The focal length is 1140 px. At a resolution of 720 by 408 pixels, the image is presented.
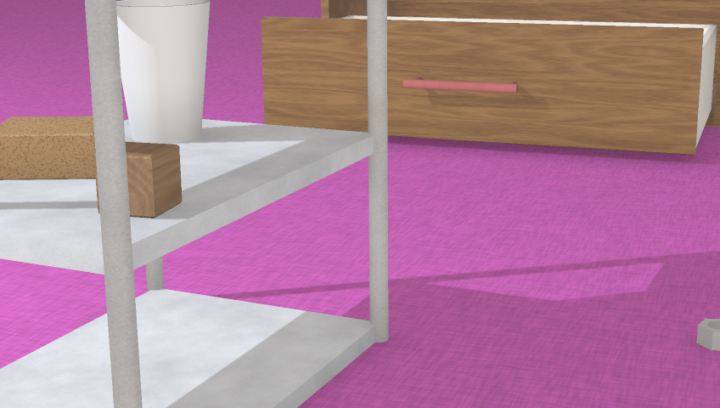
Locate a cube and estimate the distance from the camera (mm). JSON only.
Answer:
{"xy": [151, 178], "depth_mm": 559}

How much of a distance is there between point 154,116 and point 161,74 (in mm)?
29

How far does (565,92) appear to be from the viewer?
133.6cm

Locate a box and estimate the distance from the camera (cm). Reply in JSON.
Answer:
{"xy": [47, 148], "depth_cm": 64.3}

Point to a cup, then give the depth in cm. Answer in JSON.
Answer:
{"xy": [163, 67], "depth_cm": 72.3}

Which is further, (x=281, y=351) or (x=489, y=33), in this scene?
(x=489, y=33)

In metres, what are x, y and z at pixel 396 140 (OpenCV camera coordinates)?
(0.046, -0.081, 1.463)

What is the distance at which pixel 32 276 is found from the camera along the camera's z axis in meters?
0.946

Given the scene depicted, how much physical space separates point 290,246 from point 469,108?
43.8cm

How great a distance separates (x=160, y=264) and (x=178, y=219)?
31.4cm

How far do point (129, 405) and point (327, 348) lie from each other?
0.799 ft

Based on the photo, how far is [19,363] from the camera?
2.415 feet

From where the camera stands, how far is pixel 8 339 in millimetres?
810

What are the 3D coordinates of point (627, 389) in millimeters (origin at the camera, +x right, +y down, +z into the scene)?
(168, 116, 717)

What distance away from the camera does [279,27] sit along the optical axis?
1.441 m

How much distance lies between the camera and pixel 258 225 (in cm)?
108.7

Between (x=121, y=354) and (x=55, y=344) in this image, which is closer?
(x=121, y=354)

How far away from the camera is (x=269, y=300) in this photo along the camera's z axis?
88.4 centimetres

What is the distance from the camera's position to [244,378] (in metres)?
0.709
